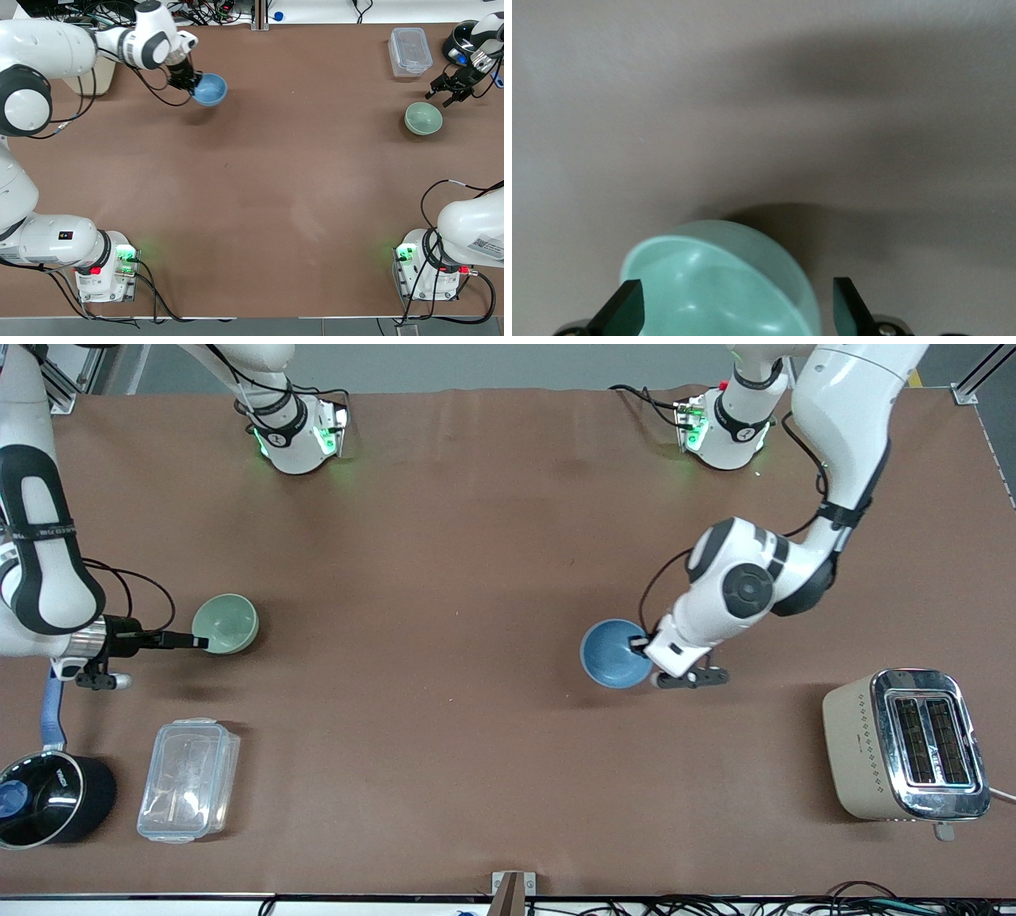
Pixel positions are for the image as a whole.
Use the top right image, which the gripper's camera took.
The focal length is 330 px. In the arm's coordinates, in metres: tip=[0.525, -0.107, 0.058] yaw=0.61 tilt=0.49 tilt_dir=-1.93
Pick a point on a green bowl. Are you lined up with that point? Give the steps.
Green bowl: at (716, 299)
Where the gripper would land: (779, 225)
Offset right in the picture: about -0.048 m
Offset up in the picture: about -0.076 m
Picture right, in the arm's axes = (cos(yaw), sin(yaw)) = (cos(0.61), sin(0.61)) = (0.820, 0.573)
Picture up, in the arm's axes = (-sin(yaw), cos(yaw)) = (-0.573, 0.820)
Move = offset right * picture right + offset up * picture up = -0.048 * (0.820, 0.573) + (-0.076) * (-0.573, 0.820) = (0.004, -0.090) m
Target = tip + move = (0.525, -0.107) + (0.004, -0.090) = (0.529, -0.197) m
Distance to move = sqrt(0.004^2 + (-0.090)^2) = 0.090 m
Lined up (within 0.02 m)? 0.090 >= 0.02, so no
